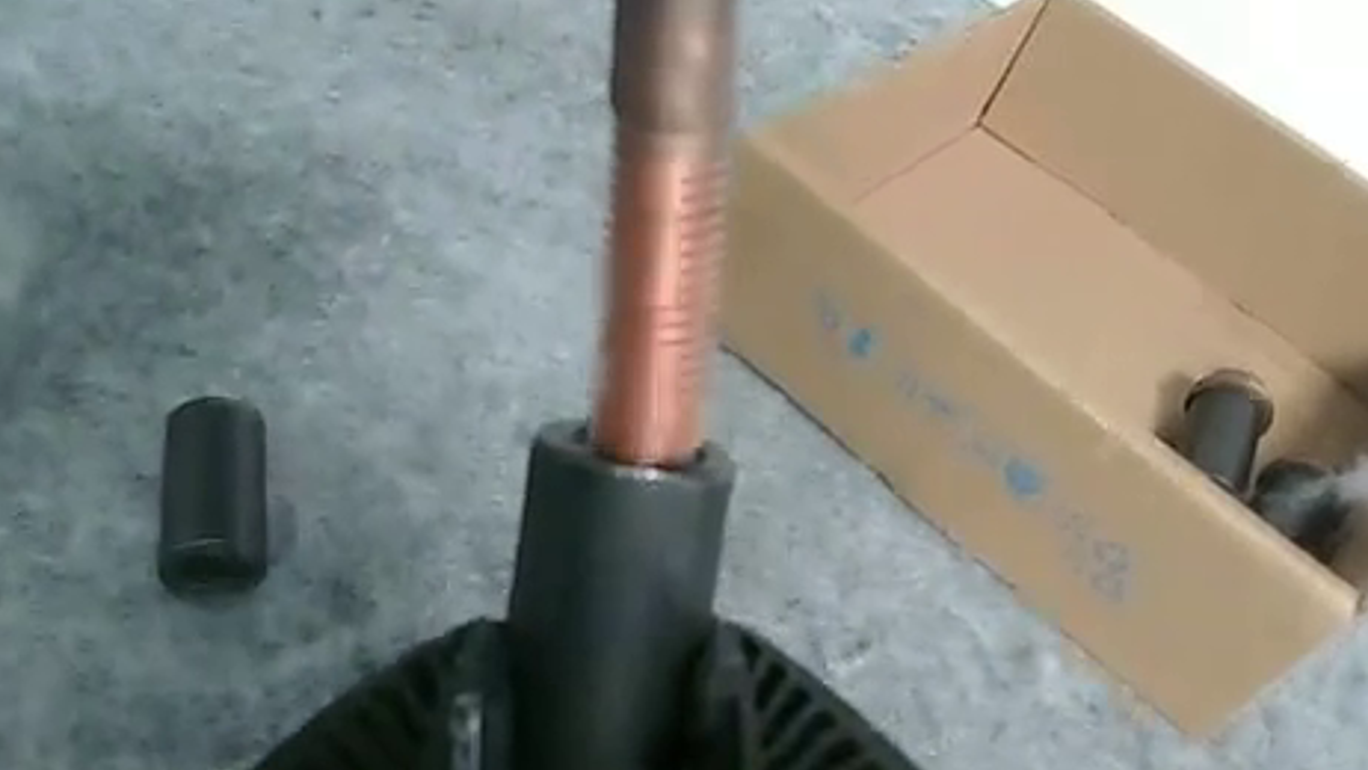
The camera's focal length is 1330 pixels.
Operator: Looking at the picture, what's the actual width of the loose black sleeve seen at (x=214, y=493)? In cm, please. Just the number.
Robot: 1.8
